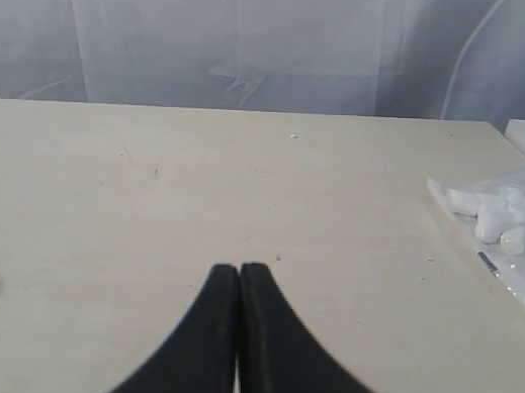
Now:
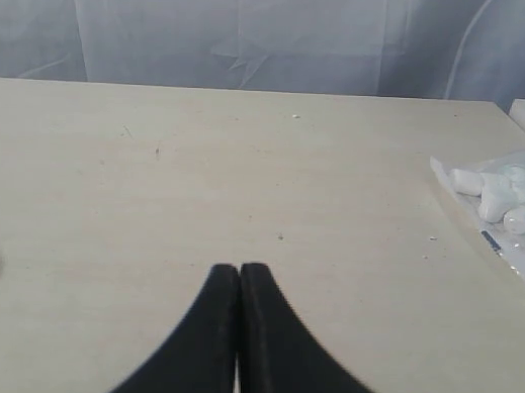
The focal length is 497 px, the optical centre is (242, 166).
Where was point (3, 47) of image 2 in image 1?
[4, 68]
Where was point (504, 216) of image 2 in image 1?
[500, 237]
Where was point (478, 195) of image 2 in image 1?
[475, 215]
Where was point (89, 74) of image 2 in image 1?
[89, 94]
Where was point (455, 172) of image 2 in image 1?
[452, 192]
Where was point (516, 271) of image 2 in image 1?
[512, 292]
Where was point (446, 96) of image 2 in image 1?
[442, 116]
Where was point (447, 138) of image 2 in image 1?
[444, 158]
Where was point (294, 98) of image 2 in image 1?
[292, 118]
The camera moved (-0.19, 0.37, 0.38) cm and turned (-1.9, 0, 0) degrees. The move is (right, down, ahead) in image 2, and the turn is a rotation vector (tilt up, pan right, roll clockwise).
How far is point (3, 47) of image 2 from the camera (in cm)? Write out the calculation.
Match in image 1: (4, 68)
Lens distortion: small
With the camera's turn undone = (4, 68) rotated by (1.9, 0, 0) degrees = (2, 51)
Shift in y = 51 - 47 = 4 px, too small to triangulate
Estimated depth ≈ 80.0 cm
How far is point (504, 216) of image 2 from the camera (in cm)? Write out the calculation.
Match in image 1: (500, 237)
Lens distortion: small
With the camera's turn undone = (500, 237) rotated by (1.9, 0, 0) degrees = (499, 220)
Shift in x = 499 - 504 = -5 px, too small to triangulate
Estimated depth ≈ 45.2 cm
